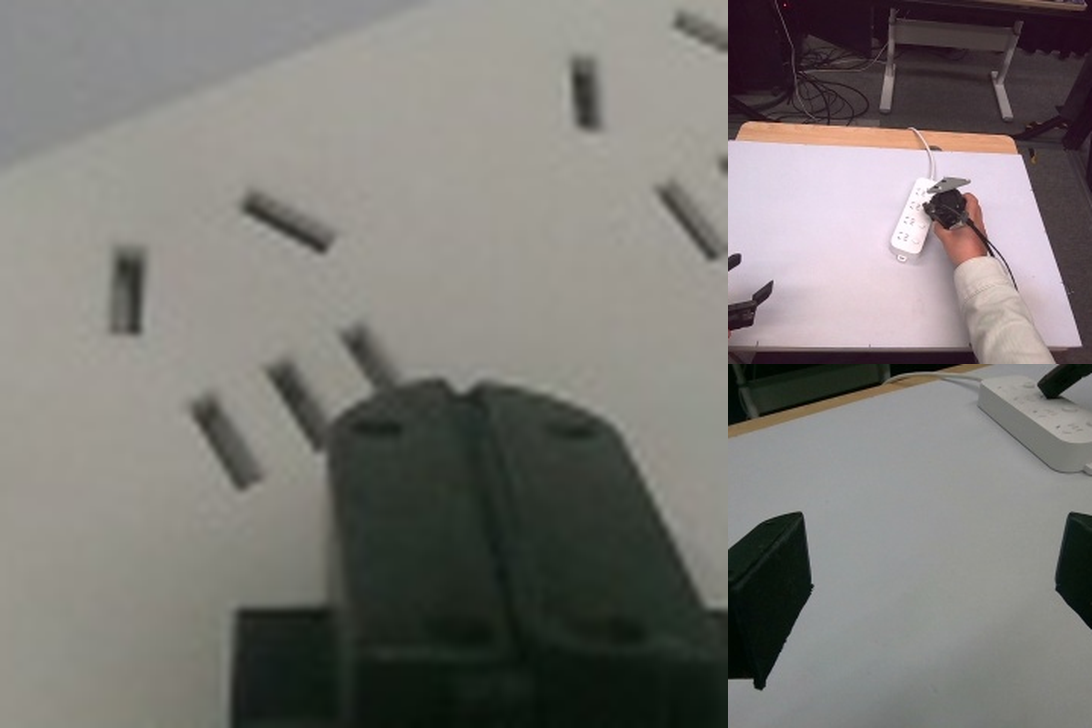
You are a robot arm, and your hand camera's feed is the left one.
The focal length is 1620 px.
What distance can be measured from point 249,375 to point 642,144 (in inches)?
1.55

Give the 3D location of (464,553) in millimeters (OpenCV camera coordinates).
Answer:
(5, 10, 82)

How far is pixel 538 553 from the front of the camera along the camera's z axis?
0.081m

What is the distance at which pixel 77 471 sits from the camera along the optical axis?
0.367 ft

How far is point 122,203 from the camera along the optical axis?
123 mm

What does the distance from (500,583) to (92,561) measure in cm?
3.8

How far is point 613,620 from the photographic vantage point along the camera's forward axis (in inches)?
3.02

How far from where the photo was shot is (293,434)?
11.6 cm

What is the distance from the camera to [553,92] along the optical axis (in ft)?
0.441

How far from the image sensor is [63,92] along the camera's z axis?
168 mm

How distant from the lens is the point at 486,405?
9.9 cm

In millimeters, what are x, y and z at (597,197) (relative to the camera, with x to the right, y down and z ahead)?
(18, -13, 130)

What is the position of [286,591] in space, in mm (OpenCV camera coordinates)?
(-5, 15, 103)

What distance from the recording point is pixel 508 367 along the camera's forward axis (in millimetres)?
121
